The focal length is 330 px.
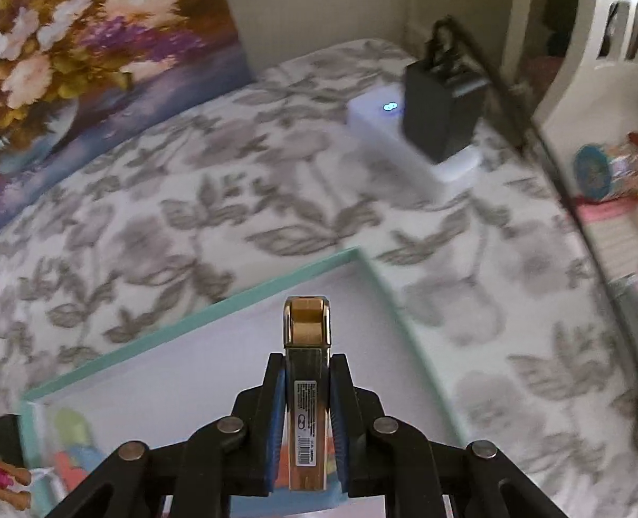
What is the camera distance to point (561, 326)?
0.567 feet

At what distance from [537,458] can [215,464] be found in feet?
0.631

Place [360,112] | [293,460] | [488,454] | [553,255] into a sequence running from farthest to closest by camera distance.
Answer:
[360,112] > [553,255] > [293,460] > [488,454]

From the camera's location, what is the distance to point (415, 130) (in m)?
0.204

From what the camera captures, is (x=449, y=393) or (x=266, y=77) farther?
(x=266, y=77)

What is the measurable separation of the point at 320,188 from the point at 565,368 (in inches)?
8.69

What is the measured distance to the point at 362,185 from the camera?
0.240 meters

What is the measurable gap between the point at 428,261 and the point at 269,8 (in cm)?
36.8

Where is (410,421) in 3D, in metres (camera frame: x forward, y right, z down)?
(0.159, 0.052, 0.089)

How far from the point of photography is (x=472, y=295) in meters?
0.192

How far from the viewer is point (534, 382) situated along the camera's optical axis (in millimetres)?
160

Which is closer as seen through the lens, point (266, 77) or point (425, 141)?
point (425, 141)

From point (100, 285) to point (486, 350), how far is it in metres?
0.294

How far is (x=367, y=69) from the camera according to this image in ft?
1.058

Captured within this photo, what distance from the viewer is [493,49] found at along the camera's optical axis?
0.269 metres

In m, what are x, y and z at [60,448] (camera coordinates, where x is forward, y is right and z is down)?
(0.161, -0.204, 0.147)

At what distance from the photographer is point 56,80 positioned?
228mm

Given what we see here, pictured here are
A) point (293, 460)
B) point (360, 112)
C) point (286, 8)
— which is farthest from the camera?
point (286, 8)

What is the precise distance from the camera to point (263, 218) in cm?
23.7

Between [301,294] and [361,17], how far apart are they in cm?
41.3

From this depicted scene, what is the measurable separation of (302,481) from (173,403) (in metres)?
0.112

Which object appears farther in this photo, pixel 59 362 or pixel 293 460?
pixel 59 362

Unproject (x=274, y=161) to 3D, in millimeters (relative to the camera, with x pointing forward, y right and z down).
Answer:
(263, -36, -82)
